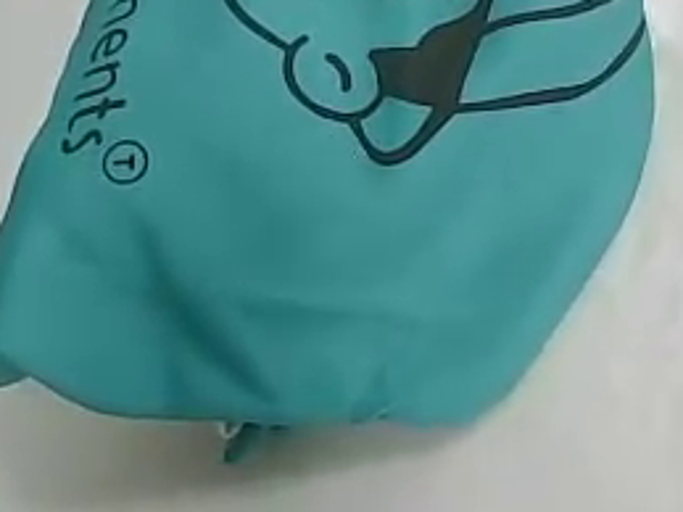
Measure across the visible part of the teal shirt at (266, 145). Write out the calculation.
Actual size ≈ 15.4 cm
Endpoints: (64, 73), (598, 264)
Apparent size = √((598 − 64)² + (264 − 73)²) = 567 px
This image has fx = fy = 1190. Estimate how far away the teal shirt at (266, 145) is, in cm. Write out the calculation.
Distance from the camera = focal length × actual size ÷ apparent size = 1190 × 15.4 ÷ 567 = 32.3 cm
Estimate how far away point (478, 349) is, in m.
0.295
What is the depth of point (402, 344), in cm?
29.6
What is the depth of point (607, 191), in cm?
29.1
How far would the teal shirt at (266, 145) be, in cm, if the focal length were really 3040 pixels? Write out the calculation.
Distance from the camera = focal length × actual size ÷ apparent size = 3040 × 15.4 ÷ 567 = 82.6 cm
